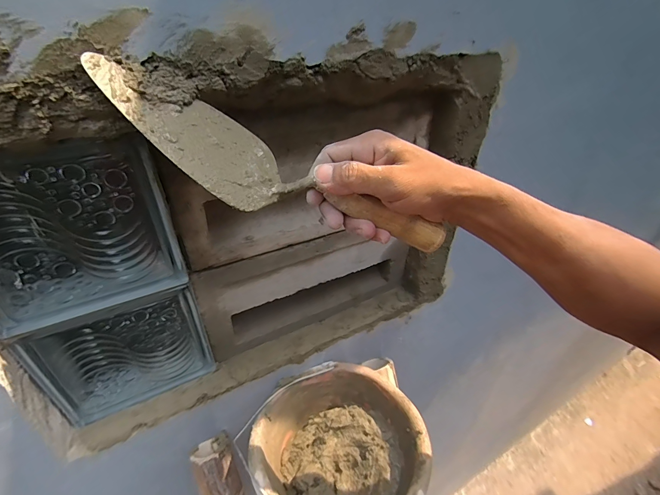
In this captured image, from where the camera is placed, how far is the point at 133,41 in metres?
0.239

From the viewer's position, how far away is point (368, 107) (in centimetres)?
40.6

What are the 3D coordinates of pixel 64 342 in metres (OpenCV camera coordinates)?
(-0.323, 0.115, 0.395)

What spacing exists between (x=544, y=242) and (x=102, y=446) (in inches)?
23.01

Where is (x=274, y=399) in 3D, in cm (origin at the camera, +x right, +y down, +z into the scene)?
(-9.1, 24.8, 53.0)

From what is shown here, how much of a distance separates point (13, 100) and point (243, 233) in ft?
0.851

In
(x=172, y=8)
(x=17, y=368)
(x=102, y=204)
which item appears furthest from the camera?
(x=17, y=368)

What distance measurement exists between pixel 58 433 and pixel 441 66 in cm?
65.1

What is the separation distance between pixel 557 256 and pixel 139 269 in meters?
0.430

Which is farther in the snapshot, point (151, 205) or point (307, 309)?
point (307, 309)

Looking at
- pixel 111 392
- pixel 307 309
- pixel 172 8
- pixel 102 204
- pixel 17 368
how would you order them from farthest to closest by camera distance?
1. pixel 307 309
2. pixel 111 392
3. pixel 17 368
4. pixel 102 204
5. pixel 172 8

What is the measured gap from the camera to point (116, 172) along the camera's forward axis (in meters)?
0.315

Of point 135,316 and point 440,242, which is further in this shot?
point 135,316

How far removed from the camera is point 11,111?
0.227 m

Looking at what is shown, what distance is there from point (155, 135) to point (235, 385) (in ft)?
1.334

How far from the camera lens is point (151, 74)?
246 mm

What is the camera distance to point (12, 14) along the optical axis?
20.4 cm

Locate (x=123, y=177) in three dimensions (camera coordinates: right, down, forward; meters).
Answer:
(-0.203, -0.069, 0.321)

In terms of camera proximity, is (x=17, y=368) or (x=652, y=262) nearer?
(x=652, y=262)

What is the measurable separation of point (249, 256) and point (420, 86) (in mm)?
314

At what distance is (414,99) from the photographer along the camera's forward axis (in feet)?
1.467

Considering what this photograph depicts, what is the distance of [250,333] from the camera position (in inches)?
21.90

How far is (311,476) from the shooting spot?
0.499m
